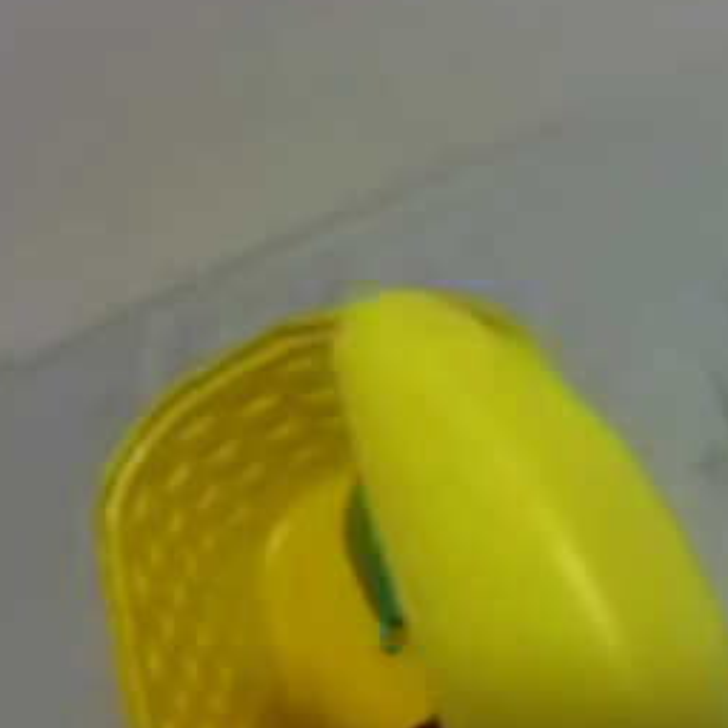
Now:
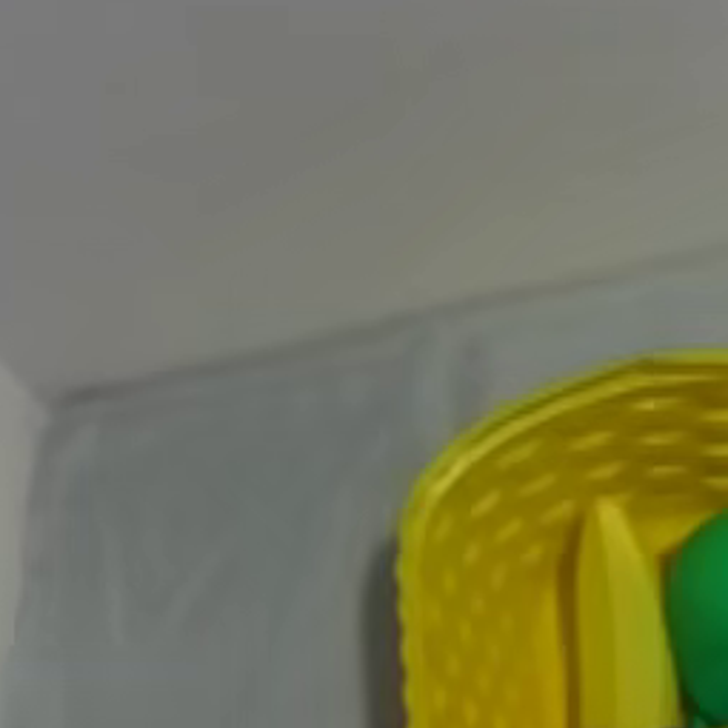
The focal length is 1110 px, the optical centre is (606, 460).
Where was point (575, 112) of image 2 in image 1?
[220, 98]
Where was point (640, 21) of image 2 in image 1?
[258, 4]
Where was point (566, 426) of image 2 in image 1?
[228, 397]
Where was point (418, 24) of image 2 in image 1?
[56, 49]
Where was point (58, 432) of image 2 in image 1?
out of view
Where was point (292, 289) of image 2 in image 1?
[12, 304]
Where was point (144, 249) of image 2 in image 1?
out of view
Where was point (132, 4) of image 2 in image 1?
out of view
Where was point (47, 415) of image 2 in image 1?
out of view
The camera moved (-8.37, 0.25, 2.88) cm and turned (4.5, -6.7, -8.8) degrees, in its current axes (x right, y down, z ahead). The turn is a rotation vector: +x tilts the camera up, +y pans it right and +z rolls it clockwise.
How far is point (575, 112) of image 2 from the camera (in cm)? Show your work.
Same point in image 1: (220, 98)
Lens distortion: too large to triangulate
Depth by eye ≈ 47.5 cm
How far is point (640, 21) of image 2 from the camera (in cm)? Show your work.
Same point in image 1: (258, 4)
Lens distortion: too large to triangulate
Depth by eye ≈ 43.7 cm
